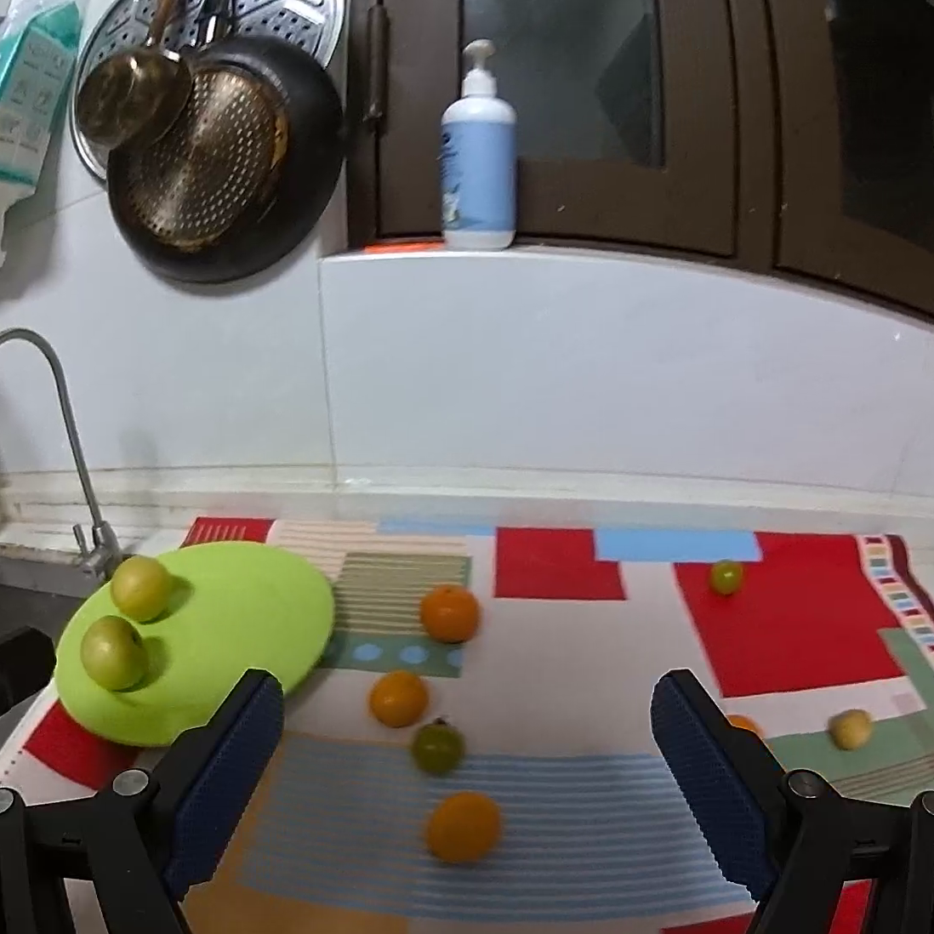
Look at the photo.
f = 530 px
Sweeping across the image from its left edge, which of the orange near (467, 821) or the yellow fruit near (141, 587) would the gripper draw level with first?
(A) the orange (B) the yellow fruit

(B) the yellow fruit

To touch the rounder fruit near (401, 694) and then the yellow fruit near (141, 587), should the gripper travel to the right or left?
(A) left (B) right

(A) left

